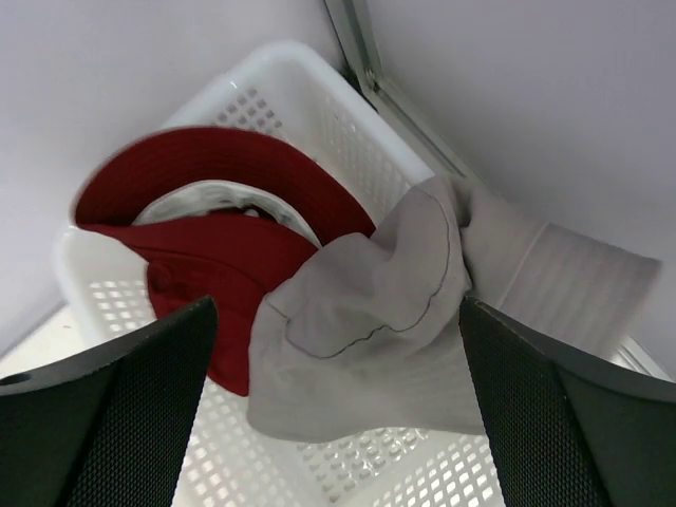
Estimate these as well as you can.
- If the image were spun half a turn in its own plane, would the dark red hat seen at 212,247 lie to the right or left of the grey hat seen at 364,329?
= right
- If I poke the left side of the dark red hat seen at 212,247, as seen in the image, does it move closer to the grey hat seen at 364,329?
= yes
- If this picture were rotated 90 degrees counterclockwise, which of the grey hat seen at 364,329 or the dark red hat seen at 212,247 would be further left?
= the dark red hat
